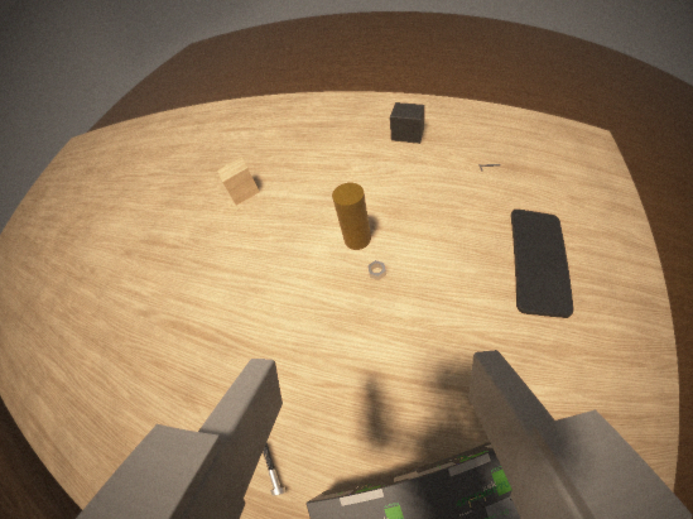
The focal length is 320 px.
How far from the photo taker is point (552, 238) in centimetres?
34.7

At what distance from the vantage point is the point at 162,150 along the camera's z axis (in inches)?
25.17

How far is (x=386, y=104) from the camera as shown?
0.575 m

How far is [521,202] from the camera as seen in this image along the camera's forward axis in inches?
15.54

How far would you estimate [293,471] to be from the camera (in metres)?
0.261

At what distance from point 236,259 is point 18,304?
67.6 cm

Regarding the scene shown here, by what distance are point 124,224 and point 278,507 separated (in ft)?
1.832

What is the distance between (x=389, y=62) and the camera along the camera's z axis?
2280mm

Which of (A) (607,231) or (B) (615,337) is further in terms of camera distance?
(A) (607,231)

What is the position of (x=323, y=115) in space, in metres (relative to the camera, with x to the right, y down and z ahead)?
(-0.047, -0.285, 0.581)

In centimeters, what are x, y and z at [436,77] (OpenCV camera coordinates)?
(65.6, -137.3, 203.7)

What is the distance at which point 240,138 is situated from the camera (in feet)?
1.929

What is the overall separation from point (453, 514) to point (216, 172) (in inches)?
23.53

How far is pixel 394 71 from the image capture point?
7.099ft

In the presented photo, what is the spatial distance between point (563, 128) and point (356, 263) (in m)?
0.500

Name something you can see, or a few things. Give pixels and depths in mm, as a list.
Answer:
- bolt (273, 474): 252 mm
- cylinder (352, 215): 337 mm
- phone (540, 265): 330 mm
- block (237, 181): 445 mm
- nut (376, 274): 357 mm

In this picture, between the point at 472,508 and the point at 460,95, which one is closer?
the point at 472,508

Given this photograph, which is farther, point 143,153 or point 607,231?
point 143,153
